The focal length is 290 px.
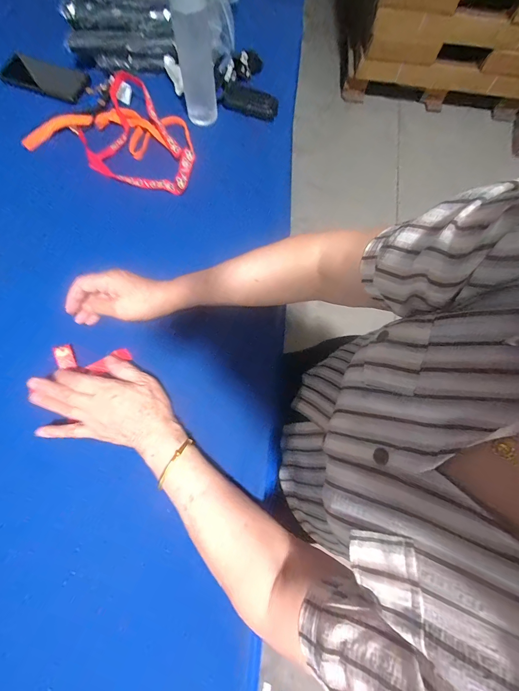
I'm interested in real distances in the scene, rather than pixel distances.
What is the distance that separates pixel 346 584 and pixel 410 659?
0.073m

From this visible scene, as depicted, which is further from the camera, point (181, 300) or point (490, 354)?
point (181, 300)

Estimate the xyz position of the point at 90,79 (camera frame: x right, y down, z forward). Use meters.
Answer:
(-0.347, -0.547, 0.598)

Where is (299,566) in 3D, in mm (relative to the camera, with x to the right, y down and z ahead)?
(41, 229, 301)

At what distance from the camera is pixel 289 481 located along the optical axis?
0.455m

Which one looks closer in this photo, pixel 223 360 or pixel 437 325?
pixel 437 325

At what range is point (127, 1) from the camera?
1.737 ft

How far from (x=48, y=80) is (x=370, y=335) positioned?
811mm

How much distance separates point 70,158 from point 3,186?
14.4cm

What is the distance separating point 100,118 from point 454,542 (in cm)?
81.7

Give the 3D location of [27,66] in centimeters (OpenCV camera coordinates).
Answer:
(-45.6, -55.0, 57.2)

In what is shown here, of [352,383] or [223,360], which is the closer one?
[352,383]

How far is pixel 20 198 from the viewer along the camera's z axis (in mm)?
588

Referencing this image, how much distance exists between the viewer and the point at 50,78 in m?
0.584

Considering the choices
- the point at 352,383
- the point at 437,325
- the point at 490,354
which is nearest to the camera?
the point at 490,354

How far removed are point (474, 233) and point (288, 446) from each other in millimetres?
364

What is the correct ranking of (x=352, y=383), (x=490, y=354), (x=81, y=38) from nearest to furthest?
(x=490, y=354) < (x=352, y=383) < (x=81, y=38)

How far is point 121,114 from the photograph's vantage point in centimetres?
56.0

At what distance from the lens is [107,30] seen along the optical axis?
55.6 centimetres

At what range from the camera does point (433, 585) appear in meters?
0.182

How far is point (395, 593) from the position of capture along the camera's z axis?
7.96 inches

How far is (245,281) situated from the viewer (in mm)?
389

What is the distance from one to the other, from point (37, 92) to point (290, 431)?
2.747 feet
